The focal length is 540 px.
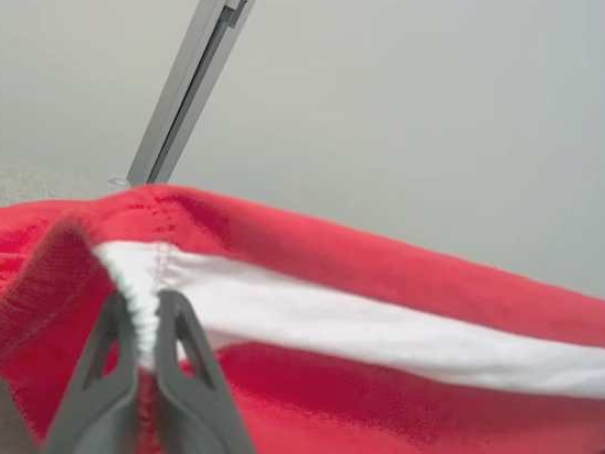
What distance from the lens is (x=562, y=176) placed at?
101.3cm

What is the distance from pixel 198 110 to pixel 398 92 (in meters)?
0.280

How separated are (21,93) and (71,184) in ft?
1.008

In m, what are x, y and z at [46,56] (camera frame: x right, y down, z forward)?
(-0.286, -0.198, 0.584)

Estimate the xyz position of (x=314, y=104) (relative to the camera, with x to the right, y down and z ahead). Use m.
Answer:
(0.013, -0.163, 0.772)

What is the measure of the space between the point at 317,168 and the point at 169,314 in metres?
0.746

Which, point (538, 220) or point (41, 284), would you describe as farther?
point (538, 220)

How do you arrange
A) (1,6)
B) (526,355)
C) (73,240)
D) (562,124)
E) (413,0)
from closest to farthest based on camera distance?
(73,240), (526,355), (1,6), (413,0), (562,124)

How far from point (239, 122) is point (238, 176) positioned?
3.11 inches

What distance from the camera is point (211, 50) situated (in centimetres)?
68.4

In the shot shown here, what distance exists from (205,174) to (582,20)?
0.555 meters

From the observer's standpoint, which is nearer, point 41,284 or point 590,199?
point 41,284

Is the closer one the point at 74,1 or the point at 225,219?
the point at 225,219

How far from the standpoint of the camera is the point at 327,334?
12.7cm

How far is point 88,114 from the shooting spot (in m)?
0.637

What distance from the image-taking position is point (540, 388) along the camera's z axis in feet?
0.576

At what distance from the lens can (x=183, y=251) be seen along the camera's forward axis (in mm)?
105

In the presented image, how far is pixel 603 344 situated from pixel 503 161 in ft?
2.634

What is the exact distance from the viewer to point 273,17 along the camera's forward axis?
69.0 cm

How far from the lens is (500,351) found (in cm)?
16.3

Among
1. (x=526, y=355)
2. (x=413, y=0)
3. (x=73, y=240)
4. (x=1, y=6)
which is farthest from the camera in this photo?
(x=413, y=0)

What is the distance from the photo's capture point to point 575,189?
1.039 meters

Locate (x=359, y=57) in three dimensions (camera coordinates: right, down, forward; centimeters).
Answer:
(6.9, -21.9, 76.4)
